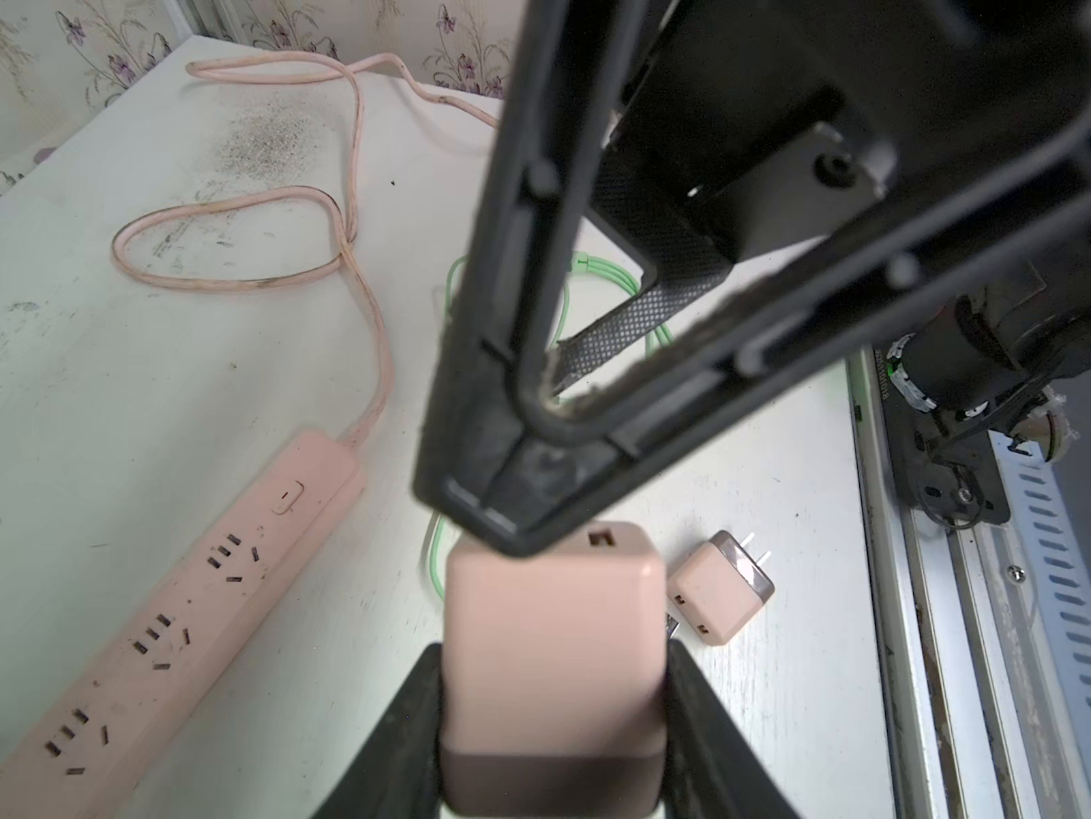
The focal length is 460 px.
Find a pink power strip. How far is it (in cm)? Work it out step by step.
Location: (193, 602)
Edge pixels: (143, 608), (220, 674)
Size in pixels = sqrt((220 - 143)^2 + (674 - 608)^2) = 101 px
True size: about 4.8 cm
Depth = focal length * true size / size in pixels = 460 * 4.8 / 101 = 21.9 cm
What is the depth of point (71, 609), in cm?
24.8
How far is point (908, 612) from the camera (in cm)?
27.7
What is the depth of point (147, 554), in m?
0.262
